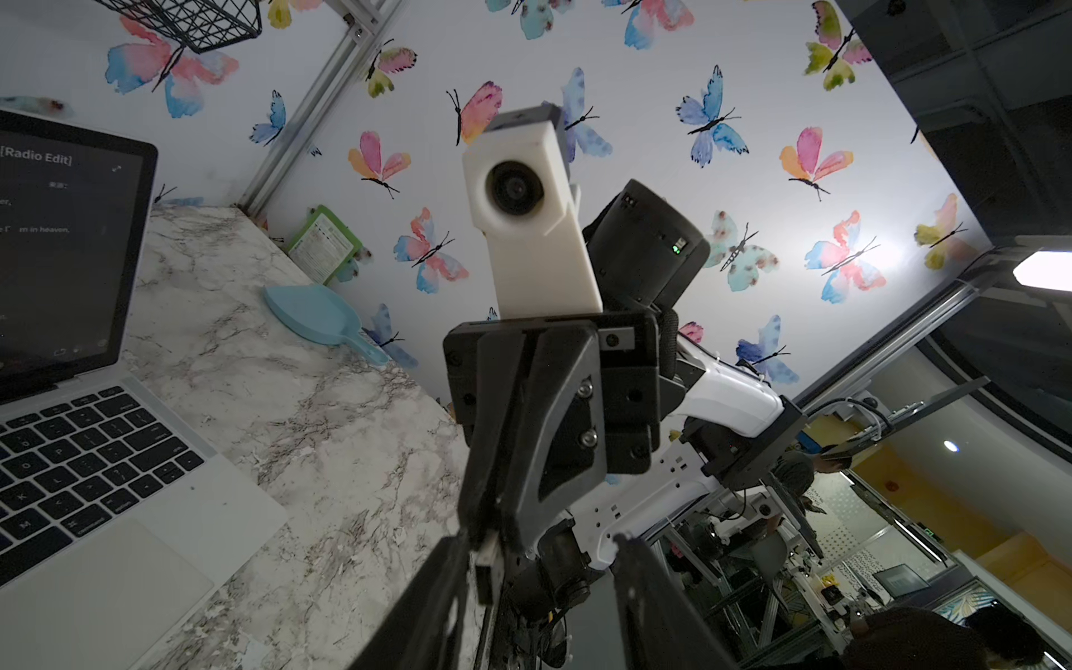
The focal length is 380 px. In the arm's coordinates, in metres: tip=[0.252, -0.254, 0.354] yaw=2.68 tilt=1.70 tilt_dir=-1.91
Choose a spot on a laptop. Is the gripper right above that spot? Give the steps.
Laptop: at (135, 520)
Spot straight below the gripper: (508, 584)
Gap right in the image ~ -0.142 m
Gap up in the image ~ 0.175 m
Image right, in the arm's axes = (cos(yaw), sin(yaw)) = (cos(2.68), sin(2.68)) = (-0.895, 0.445)
Image up, in the arm's axes = (-sin(yaw), cos(yaw)) = (-0.445, -0.895)
Move = gap right * image right + gap up * image up = -0.142 * (-0.895, 0.445) + 0.175 * (-0.445, -0.895) = (0.049, -0.220) m
Goal = tip + move = (0.252, -0.254) + (0.049, -0.220) = (0.301, -0.474) m
Length of the move = sqrt(0.049**2 + (-0.220)**2) = 0.225 m
Lined up (within 0.02 m)? 0.225 >= 0.02, so no
